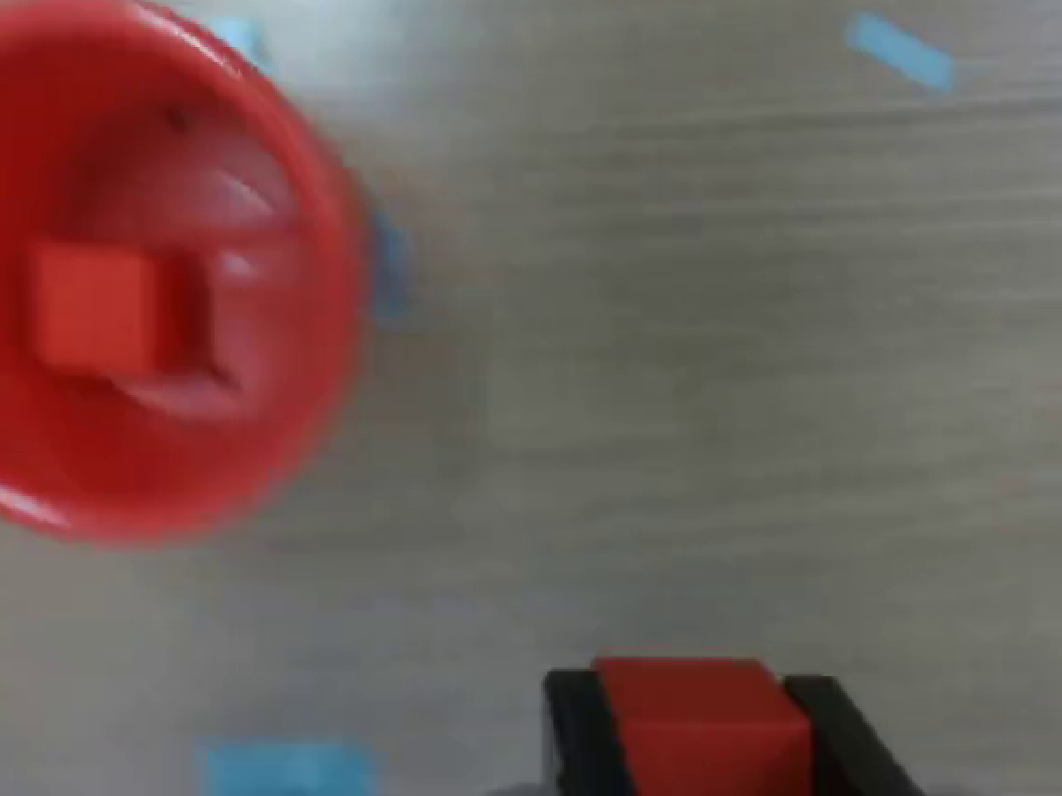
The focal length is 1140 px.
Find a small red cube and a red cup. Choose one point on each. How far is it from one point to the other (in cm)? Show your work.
Small red cube: at (115, 309), depth ≈ 24.8 cm
Red cup: at (85, 120), depth ≈ 25.2 cm
Offset across the image ≈ 4.2 cm
Depth offset = 25.2 - 24.8 = 0.4 cm
Straight-line distance = √(offset across the image² + depth offset²) = √(4.2² + 0.4²) = 4.2 cm
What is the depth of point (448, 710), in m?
0.290
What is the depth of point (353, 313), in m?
0.202
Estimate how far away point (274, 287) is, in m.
0.270
